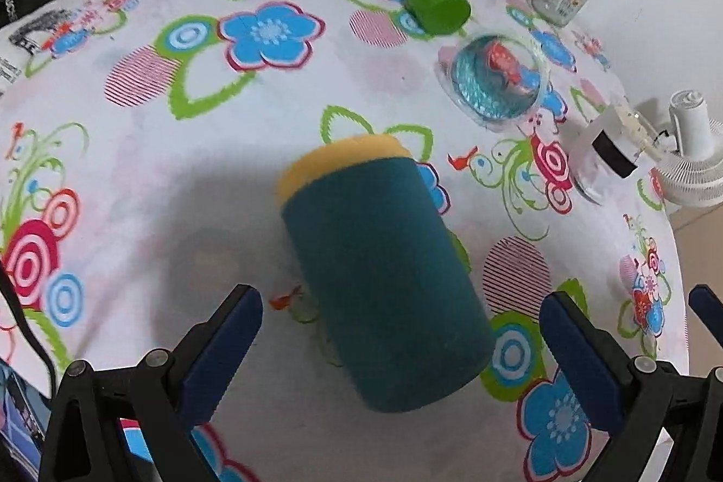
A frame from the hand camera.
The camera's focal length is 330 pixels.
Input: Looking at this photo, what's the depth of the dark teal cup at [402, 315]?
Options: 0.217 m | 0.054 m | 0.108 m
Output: 0.108 m
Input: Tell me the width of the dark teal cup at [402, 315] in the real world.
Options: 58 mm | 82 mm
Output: 58 mm
